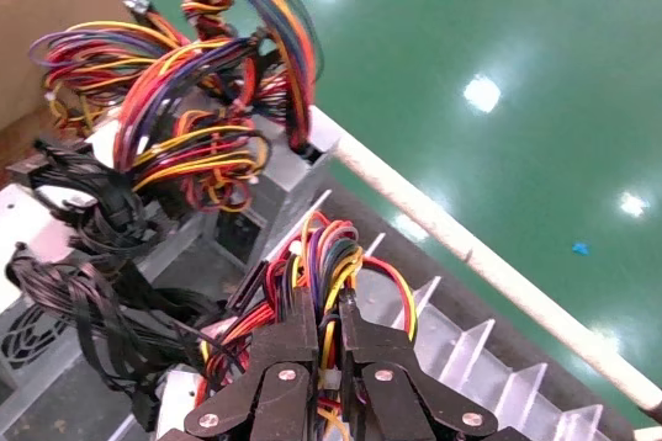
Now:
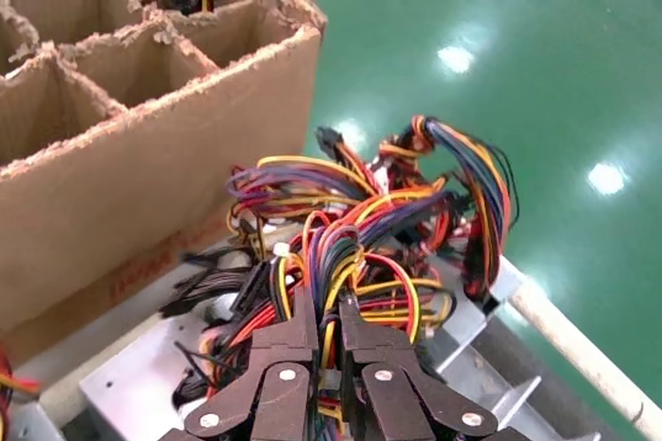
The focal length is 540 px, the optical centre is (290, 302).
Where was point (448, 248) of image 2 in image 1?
[265, 105]
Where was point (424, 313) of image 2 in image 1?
[245, 158]
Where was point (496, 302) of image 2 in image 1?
[319, 153]
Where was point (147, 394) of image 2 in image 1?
out of view
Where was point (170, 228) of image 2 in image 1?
out of view
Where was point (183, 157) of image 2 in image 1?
out of view
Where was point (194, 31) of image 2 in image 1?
out of view
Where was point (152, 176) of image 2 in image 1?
out of view
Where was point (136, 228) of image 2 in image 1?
out of view
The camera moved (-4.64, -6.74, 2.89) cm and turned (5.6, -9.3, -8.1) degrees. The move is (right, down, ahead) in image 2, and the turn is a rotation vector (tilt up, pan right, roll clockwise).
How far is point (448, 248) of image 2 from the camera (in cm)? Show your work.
Same point in image 1: (265, 105)
Lens distortion: small
With the camera's turn undone = (265, 105) rotated by (-5.6, 9.3, 8.1) degrees = (376, 166)
Shift in y = 166 - 248 = -82 px
Pixels from centre = 166 - 302 = -136 px
Depth = (focal length · move down - pixels from centre · move ahead) / shift = (540 · (-6.74) - (-136) · 2.89) / (-82) = (-3639.6 - (-393.04)) / (-82) = -3246.56 / (-82) = 39.6 cm
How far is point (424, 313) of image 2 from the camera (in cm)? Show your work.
Same point in image 1: (245, 158)
Lens distortion: small
With the camera's turn undone = (245, 158) rotated by (-5.6, 9.3, 8.1) degrees = (349, 214)
Shift in y = 214 - 313 = -99 px
Pixels from centre = 214 - 302 = -88 px
Depth = (focal length · move down - pixels from centre · move ahead) / shift = (540 · (-6.74) - (-88) · 2.89) / (-99) = (-3639.6 - (-254.32)) / (-99) = -3385.28 / (-99) = 34.2 cm
